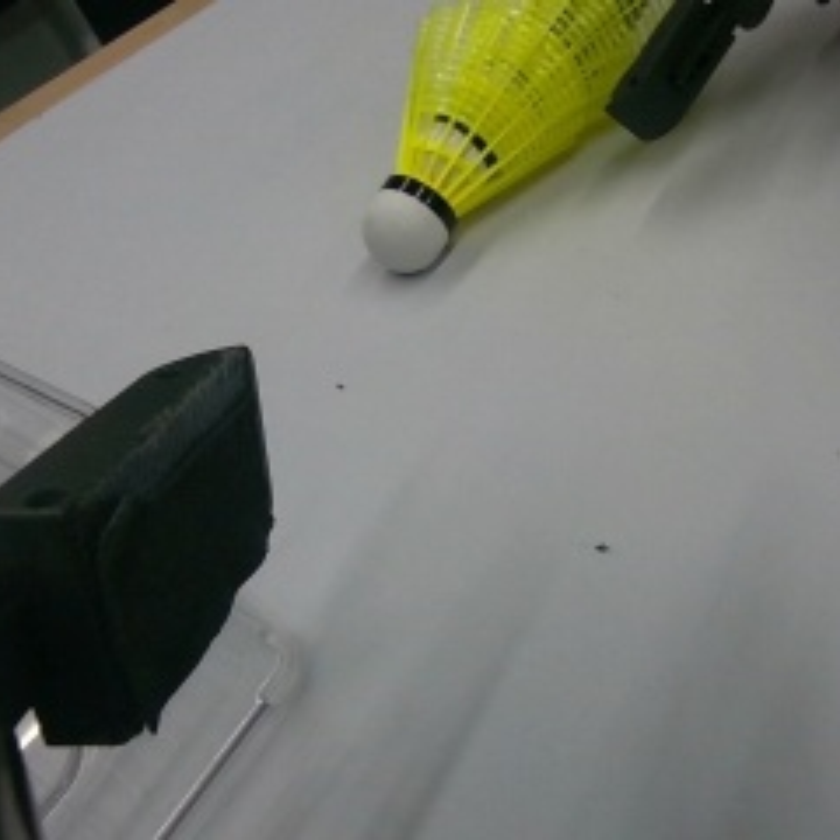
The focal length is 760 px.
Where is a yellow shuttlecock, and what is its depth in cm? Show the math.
Pixel: (519, 61)
Endpoints: (413, 64), (557, 152)
Span in the image = sqrt((557 - 413)^2 + (152 - 64)^2) = 169 px
Actual span ≈ 5.8 cm
Distance = focal length * actual span / span in the image = 760 * 5.8 / 169 = 26.1 cm
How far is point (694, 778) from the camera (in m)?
0.138
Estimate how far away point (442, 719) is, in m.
0.154
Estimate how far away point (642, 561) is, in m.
0.169
